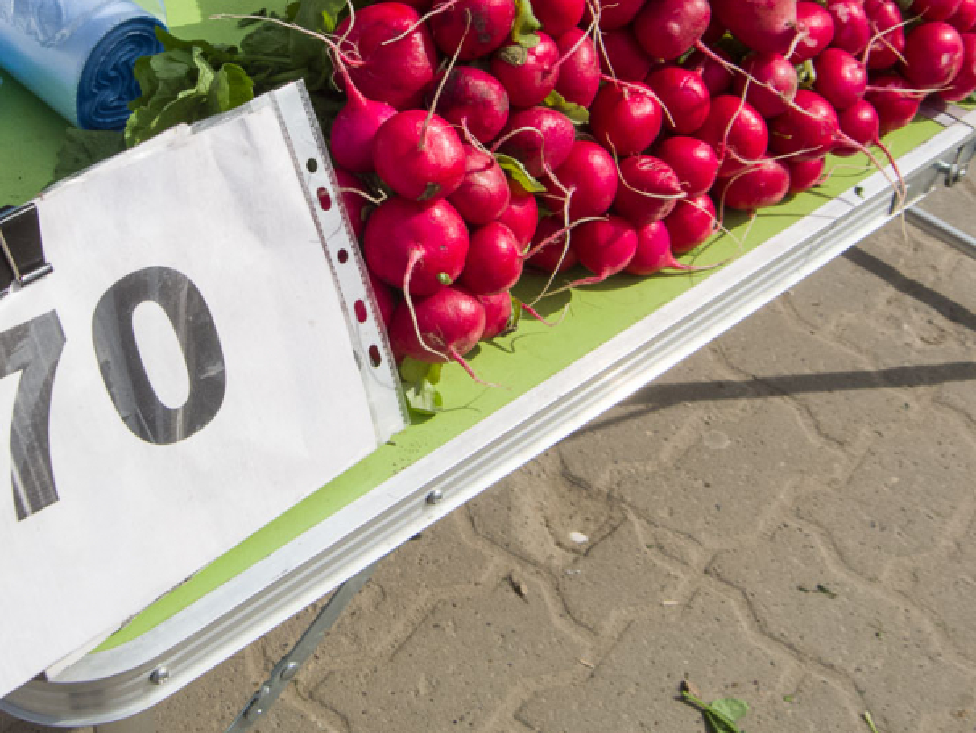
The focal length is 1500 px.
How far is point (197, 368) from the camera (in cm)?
55.0
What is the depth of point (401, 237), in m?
0.60
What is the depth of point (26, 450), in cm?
51.3
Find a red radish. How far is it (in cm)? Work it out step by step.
Location: (388, 53)
Edges: (361, 10), (417, 103)
Span in pixels = √((417 − 361)² + (103 − 10)²) = 109 px
Real span ≈ 4.5 cm
Depth = focal length × real span / span in pixels = 1500 × 4.5 / 109 = 61.9 cm
